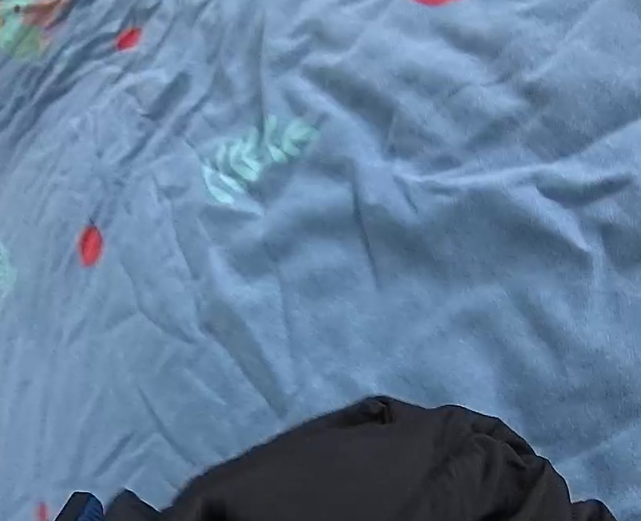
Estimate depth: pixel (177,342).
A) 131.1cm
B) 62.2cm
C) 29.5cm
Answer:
C
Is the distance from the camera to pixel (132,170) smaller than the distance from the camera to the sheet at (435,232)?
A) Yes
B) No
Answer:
B
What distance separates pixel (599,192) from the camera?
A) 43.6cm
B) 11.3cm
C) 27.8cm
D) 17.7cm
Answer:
D
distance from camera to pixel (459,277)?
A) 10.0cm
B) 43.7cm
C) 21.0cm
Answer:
C
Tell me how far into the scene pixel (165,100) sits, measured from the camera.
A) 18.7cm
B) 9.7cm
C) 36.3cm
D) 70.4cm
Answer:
C
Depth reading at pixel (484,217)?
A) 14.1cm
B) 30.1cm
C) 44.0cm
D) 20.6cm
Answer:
D
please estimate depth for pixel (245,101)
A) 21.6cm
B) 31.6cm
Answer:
B
